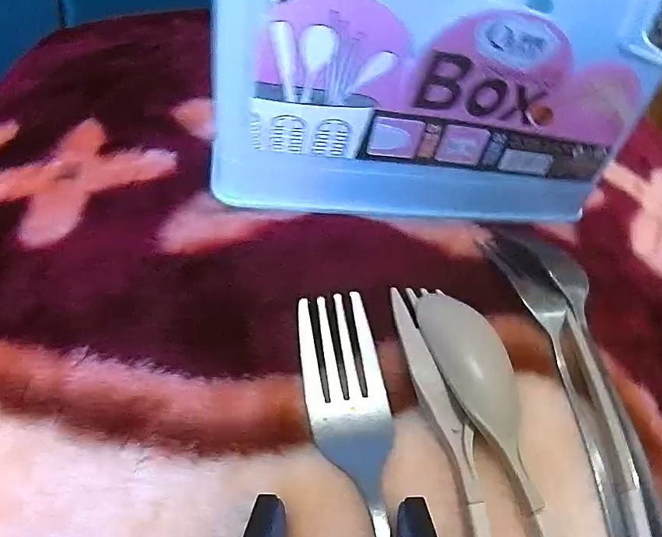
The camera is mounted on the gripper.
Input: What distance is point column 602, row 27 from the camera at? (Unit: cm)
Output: 14.6 cm.
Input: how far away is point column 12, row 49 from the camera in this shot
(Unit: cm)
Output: 43.6 cm.
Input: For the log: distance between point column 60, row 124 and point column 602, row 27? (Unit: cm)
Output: 26.4 cm.
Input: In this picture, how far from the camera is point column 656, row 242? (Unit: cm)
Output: 23.6 cm.
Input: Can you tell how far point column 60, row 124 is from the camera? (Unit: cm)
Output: 23.6 cm.
